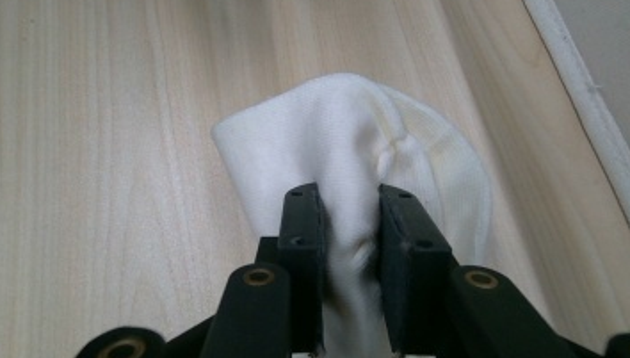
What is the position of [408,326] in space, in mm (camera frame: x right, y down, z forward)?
(18, 28, 72)

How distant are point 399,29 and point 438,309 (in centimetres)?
13.2

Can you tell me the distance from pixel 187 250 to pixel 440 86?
11.9 cm

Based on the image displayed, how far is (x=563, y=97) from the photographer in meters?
0.155

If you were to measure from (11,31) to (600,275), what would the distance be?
0.860 feet

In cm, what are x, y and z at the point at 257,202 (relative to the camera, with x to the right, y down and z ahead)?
(-1.4, 0.6, 9.2)

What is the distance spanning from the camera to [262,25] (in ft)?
0.565

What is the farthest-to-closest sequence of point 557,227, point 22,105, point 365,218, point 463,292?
1. point 22,105
2. point 557,227
3. point 365,218
4. point 463,292

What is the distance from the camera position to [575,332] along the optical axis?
0.129m

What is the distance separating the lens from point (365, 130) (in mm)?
87

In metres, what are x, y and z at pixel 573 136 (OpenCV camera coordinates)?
(0.100, -0.016, 0.150)

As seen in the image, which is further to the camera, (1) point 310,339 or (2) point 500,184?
(2) point 500,184

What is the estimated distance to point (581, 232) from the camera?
0.139 meters

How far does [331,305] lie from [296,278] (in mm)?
18

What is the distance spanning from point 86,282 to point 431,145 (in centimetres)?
12.9

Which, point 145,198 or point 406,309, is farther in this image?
point 145,198

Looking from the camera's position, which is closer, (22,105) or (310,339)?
(310,339)

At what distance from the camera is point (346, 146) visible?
84 mm

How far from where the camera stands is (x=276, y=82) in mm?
163

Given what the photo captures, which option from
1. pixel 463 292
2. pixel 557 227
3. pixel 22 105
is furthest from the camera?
pixel 22 105

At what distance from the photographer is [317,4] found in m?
0.175

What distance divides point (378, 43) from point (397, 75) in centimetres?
1.8

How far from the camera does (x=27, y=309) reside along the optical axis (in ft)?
0.447
